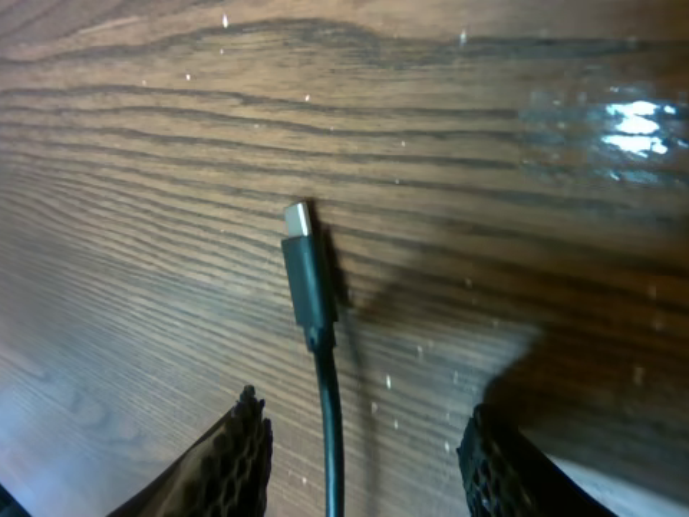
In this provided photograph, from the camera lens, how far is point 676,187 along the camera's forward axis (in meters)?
0.062

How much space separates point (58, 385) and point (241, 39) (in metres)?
0.255

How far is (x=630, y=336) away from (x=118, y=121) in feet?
0.466

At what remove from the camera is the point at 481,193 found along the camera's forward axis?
0.080 metres

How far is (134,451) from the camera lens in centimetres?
23.8

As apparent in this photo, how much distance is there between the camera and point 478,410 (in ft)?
0.290

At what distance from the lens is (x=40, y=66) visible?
0.516ft

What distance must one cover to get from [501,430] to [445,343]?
2.2 centimetres

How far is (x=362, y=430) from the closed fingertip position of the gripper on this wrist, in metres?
0.030

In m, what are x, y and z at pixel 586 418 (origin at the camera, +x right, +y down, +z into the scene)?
(0.044, 0.029, 0.082)

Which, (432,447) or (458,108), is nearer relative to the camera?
(458,108)

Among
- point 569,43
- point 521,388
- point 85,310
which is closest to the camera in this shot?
point 569,43

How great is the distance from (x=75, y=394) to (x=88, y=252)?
0.390 ft

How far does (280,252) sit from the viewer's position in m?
0.117

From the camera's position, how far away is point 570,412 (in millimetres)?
84

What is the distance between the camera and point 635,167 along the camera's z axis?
64mm

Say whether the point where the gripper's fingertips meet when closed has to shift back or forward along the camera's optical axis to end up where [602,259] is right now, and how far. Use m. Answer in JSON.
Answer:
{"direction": "back", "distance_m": 0.024}

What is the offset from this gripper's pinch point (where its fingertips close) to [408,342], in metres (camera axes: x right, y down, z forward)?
(0.008, -0.016, 0.007)

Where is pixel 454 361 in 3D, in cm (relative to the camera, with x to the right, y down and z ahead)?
(2.3, 2.1, 9.6)

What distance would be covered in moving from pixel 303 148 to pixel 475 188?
40 millimetres

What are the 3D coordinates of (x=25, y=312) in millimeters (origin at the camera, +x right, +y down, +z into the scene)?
(-172, 29, 262)

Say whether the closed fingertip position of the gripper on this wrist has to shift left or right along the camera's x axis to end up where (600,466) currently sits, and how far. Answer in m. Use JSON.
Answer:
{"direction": "right", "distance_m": 0.042}

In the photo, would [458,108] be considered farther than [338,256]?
No

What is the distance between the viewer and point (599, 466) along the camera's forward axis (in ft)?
0.275

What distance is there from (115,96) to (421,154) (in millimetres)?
99

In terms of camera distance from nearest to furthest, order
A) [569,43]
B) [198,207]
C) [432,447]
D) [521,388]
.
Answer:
[569,43] → [521,388] → [432,447] → [198,207]

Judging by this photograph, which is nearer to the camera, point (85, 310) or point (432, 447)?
point (432, 447)
